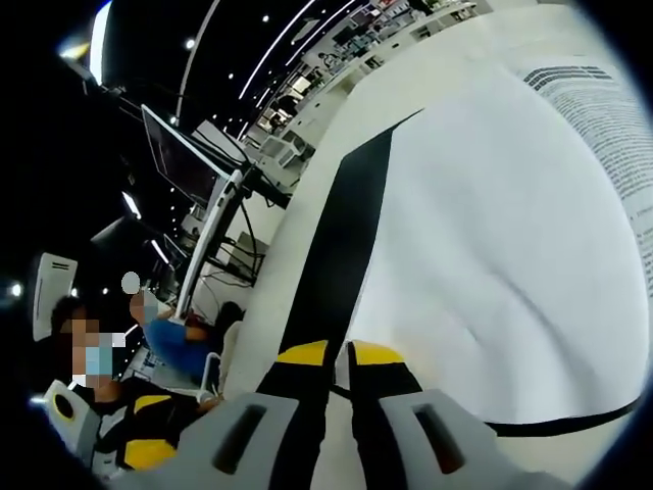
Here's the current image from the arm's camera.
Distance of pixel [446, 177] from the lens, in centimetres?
I'd say 14.4 centimeters.
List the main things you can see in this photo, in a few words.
Gripper jaws, paper, table, monitor, people, ceiling lights
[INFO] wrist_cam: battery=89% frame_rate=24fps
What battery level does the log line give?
89%
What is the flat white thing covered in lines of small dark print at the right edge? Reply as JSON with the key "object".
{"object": "printed page"}
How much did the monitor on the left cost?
The photo can't show what the monitor cost, so I can't tell.
